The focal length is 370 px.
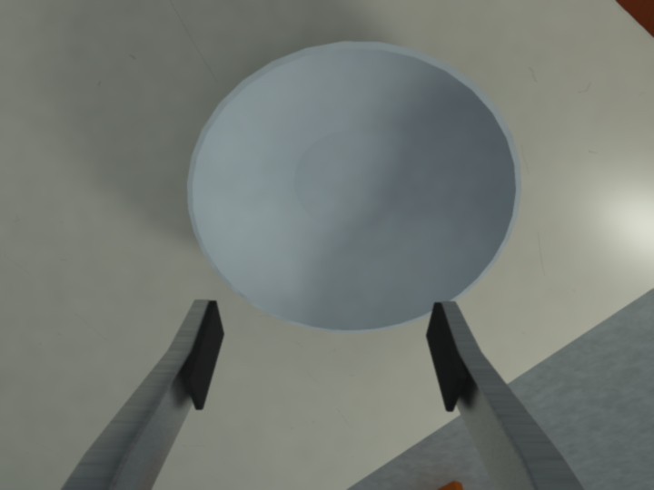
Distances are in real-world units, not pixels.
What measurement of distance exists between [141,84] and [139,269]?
0.157 metres

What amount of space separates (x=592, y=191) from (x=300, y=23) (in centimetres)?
23.1

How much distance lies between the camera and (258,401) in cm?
43.5

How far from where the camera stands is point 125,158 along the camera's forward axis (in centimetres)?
26.4

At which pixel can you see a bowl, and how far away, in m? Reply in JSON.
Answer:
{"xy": [353, 187], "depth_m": 0.268}

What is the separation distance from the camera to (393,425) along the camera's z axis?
45.8 centimetres

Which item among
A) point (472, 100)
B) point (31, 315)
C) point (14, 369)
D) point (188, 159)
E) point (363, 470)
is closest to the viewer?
point (472, 100)

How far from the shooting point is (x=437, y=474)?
201.5 cm

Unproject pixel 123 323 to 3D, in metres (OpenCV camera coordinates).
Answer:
(-0.198, 0.077, 0.363)

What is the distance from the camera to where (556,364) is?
145.5 centimetres

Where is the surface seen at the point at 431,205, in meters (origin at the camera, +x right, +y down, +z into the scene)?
(0.075, -0.028, 0.268)

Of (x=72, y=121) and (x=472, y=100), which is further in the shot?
(x=72, y=121)

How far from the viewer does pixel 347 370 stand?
397mm

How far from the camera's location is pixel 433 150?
0.244 m

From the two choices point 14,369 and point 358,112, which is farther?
point 14,369

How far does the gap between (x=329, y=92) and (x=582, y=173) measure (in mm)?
187

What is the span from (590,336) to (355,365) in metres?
1.357

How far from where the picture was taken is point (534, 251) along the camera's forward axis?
30.1 centimetres
